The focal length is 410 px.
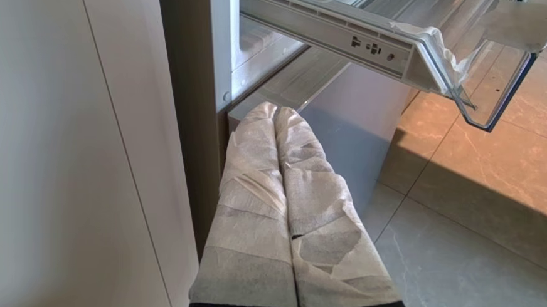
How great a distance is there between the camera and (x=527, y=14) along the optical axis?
11.24 inches

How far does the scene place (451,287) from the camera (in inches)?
47.44

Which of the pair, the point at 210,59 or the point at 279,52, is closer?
the point at 210,59

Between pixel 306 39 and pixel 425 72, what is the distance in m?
0.119

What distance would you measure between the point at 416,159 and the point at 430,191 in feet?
0.467

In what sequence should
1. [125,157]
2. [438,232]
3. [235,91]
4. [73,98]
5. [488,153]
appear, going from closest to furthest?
1. [73,98]
2. [125,157]
3. [235,91]
4. [438,232]
5. [488,153]

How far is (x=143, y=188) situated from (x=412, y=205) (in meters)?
1.134

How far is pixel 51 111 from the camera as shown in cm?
27.7

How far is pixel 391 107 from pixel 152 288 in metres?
0.619

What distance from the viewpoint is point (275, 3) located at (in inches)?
15.80

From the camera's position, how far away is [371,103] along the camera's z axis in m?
0.720

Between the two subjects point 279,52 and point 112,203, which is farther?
point 279,52

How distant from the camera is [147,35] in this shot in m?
0.322

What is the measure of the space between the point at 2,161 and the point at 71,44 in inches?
3.66

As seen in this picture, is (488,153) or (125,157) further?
(488,153)

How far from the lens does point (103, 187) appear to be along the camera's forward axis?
36.2 cm

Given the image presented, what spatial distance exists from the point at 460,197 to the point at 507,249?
0.670 feet

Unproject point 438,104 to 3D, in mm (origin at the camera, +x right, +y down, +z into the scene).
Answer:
(660, -199, 1712)

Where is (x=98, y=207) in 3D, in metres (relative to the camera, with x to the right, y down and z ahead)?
(-0.165, 0.051, 0.371)

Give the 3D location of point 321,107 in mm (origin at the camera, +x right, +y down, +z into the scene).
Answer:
(57, -57, 508)

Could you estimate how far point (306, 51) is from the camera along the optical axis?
1.753 ft

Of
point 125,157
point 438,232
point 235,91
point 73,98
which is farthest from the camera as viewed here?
point 438,232

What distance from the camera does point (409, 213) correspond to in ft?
4.463
